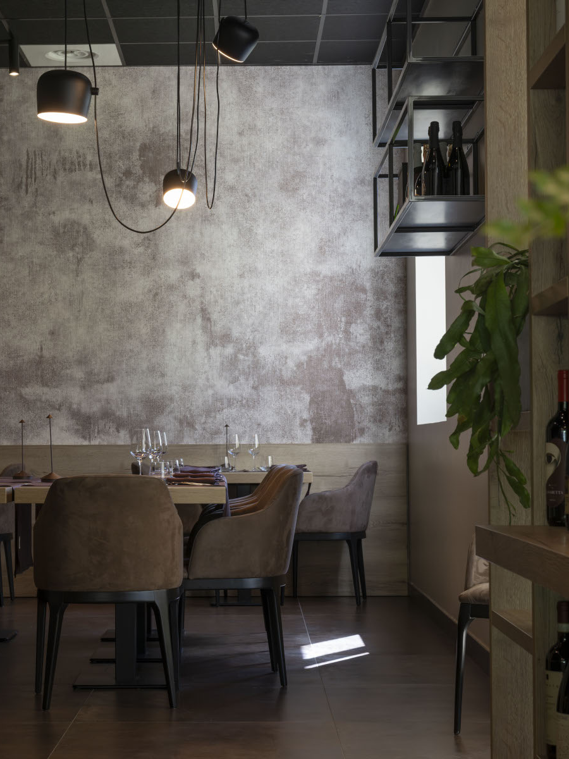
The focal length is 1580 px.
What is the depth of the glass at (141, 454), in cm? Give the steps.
Endpoints: (142, 428), (140, 474)
Actual size ≈ 18.9 cm
Apparent size = sqrt((142 - 140)^2 + (474 - 428)^2) = 46 px
Distance = focal length * actual size / apparent size = 1580 * 18.9 / 46 = 649.2 cm
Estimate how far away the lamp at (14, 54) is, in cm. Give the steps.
Endpoints: (13, 33), (13, 76)
Actual size ≈ 24.8 cm
Apparent size = 76 - 33 = 43 px
Distance = focal length * actual size / apparent size = 1580 * 24.8 / 43 = 911.3 cm
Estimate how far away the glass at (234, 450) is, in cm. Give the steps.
Endpoints: (236, 434), (231, 471)
Actual size ≈ 21.7 cm
Apparent size = sqrt((236 - 231)^2 + (471 - 434)^2) = 37 px
Distance = focal length * actual size / apparent size = 1580 * 21.7 / 37 = 926.6 cm
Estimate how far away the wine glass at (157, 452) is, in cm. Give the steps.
Endpoints: (159, 430), (159, 476)
Actual size ≈ 21.3 cm
Apparent size = 476 - 430 = 46 px
Distance = focal length * actual size / apparent size = 1580 * 21.3 / 46 = 731.6 cm
